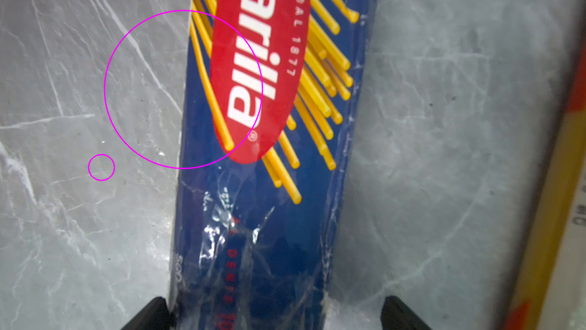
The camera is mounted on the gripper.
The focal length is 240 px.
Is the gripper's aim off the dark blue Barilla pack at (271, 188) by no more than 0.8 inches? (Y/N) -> N.
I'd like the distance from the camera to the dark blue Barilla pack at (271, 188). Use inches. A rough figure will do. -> 3 inches.
